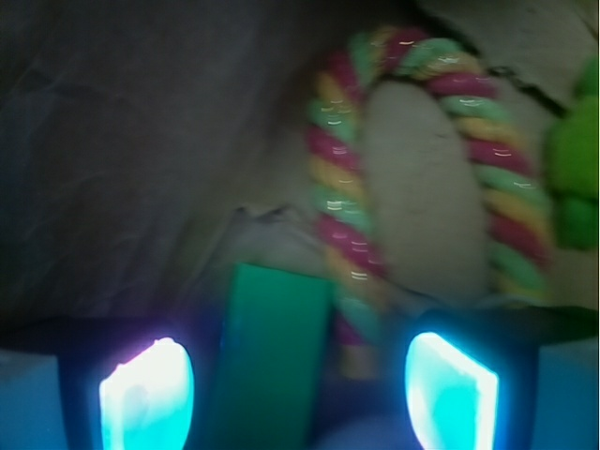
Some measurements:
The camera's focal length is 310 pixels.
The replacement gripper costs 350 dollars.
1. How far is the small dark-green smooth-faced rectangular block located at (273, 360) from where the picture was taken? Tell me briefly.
110 millimeters, roughly.
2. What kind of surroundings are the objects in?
A dim, crumpled, paper-like surface
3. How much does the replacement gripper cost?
The replacement gripper costs 350 dollars.
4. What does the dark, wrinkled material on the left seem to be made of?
It seems to be made of crumpled paper or thin plastic.
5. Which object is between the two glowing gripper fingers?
A green rectangular block is between the two glowing fingers.
